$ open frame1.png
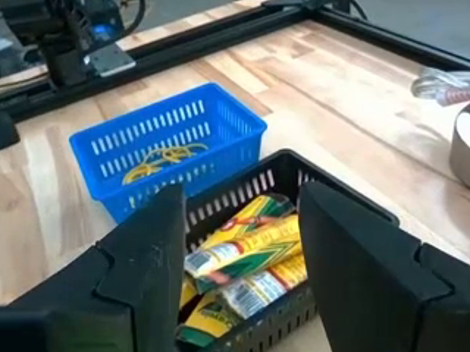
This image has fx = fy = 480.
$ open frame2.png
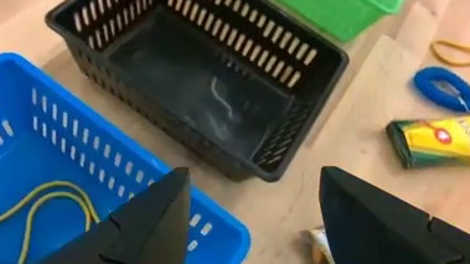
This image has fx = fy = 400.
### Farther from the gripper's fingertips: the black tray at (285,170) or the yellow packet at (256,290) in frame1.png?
black tray

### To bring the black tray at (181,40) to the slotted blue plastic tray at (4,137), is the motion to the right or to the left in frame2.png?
left

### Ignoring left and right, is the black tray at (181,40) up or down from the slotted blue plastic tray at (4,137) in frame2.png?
up

